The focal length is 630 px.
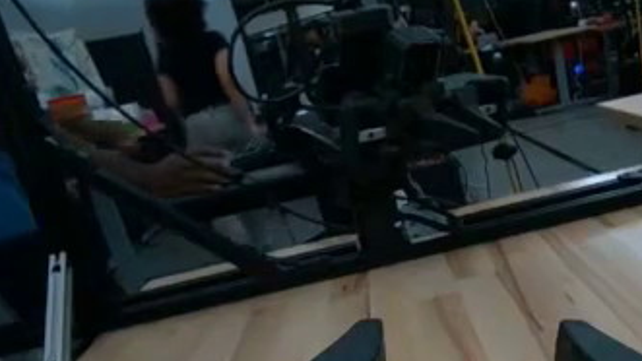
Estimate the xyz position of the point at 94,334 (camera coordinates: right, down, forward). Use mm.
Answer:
(-269, 187, 783)

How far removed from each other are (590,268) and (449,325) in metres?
0.16

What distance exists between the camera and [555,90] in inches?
191.73

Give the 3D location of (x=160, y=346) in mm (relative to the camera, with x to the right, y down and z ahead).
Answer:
(-171, 180, 693)

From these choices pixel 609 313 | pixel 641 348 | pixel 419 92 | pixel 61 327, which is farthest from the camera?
pixel 61 327

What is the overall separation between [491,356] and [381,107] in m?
0.24

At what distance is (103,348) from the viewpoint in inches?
29.00

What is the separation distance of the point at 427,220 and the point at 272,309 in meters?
0.22

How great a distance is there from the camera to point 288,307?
70.0 cm

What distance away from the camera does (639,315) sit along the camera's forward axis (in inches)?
18.56

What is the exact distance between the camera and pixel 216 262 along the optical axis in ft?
2.75

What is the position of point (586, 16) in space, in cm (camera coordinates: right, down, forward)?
(202.9, -125.2, 469.9)

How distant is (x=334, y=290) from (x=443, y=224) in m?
0.16

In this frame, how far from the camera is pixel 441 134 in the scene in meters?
0.56

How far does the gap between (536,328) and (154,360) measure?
15.34 inches

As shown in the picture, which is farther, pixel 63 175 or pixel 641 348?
pixel 63 175

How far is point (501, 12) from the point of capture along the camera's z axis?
4.91 meters

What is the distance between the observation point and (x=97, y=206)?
2.711ft

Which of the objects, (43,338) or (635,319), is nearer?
(635,319)

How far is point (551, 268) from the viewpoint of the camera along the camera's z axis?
2.001 feet

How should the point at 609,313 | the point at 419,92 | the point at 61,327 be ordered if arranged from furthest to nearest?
the point at 61,327
the point at 419,92
the point at 609,313

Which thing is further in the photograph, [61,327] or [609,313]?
[61,327]

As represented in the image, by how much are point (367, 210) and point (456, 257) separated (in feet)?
0.39
